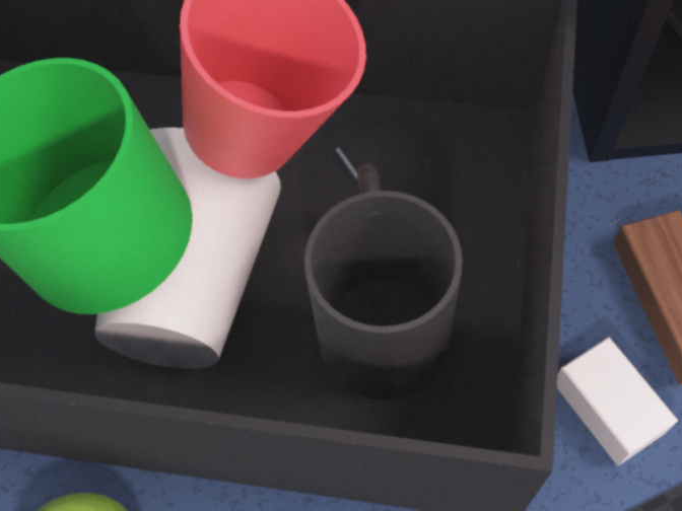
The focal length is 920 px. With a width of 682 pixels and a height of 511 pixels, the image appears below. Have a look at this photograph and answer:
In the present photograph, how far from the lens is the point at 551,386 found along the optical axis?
1.255 ft

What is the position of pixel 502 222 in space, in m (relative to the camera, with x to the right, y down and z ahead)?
(0.096, -0.020, 0.548)

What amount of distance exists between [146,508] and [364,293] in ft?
0.547

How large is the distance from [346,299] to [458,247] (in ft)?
0.374

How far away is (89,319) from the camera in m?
0.533

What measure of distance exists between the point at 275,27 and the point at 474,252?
17.6cm

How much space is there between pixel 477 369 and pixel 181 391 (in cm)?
16.4

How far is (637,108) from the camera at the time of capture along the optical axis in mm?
568

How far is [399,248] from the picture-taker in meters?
0.492

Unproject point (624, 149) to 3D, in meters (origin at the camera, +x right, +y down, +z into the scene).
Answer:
(0.171, -0.064, 0.557)

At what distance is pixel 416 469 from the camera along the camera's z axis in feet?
1.315

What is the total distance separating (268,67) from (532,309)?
185 millimetres

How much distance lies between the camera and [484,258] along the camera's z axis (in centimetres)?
53.9

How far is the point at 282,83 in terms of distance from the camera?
48.6cm

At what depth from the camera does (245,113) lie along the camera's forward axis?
0.400 m

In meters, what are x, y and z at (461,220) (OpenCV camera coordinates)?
(0.072, -0.021, 0.550)

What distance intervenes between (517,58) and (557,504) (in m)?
0.251

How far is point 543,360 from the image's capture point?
0.396 meters
